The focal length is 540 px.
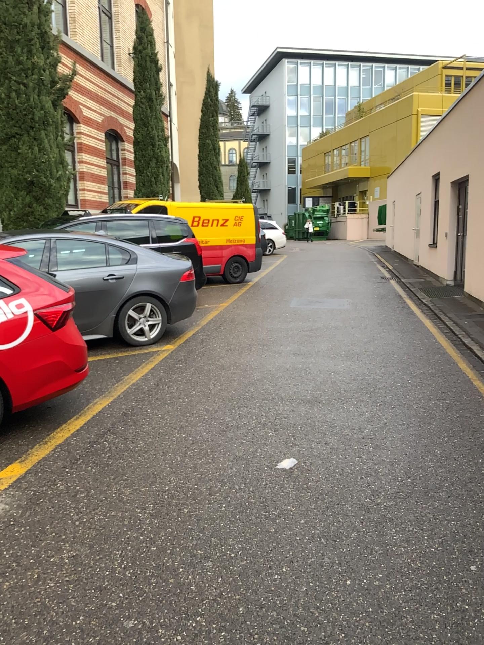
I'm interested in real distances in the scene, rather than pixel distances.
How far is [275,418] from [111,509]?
164 cm

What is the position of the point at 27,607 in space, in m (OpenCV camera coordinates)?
(-0.86, 1.18, 2.18)

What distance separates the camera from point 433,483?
3.18 m

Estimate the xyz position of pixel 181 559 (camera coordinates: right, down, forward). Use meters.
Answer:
(-0.27, 1.12, 2.47)

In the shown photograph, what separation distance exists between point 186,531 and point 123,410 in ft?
5.98

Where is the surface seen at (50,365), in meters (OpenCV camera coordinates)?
(-1.35, 0.35, 3.82)

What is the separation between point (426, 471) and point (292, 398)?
4.89ft

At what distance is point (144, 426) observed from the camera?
13.3 ft

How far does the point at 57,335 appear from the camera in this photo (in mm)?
3885

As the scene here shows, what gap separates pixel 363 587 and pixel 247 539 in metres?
0.59

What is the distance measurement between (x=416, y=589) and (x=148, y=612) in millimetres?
1122

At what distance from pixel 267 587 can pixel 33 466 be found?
5.85 feet

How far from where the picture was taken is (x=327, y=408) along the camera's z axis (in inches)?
173

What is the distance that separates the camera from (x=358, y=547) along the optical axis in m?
2.57

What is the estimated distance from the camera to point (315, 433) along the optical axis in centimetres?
391

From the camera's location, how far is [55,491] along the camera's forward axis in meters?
3.08

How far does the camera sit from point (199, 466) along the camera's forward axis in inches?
134

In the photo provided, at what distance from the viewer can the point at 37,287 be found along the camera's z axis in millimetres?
3852
